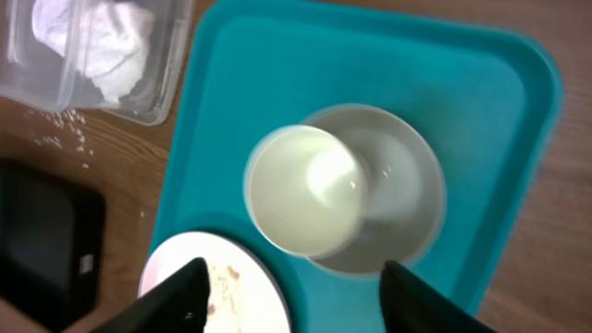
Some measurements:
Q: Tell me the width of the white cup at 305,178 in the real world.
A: 2.9 in
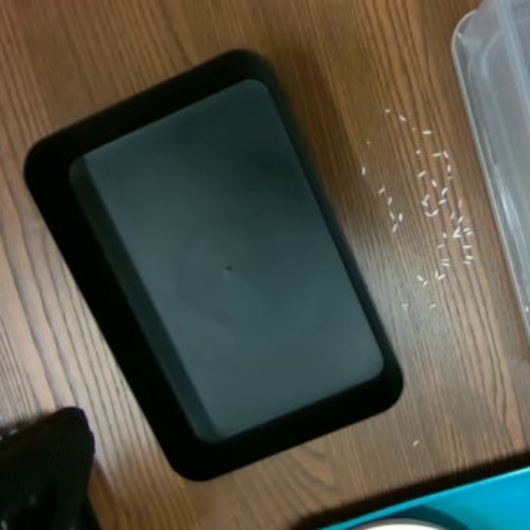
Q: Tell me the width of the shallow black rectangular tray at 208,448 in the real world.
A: 7.6 in
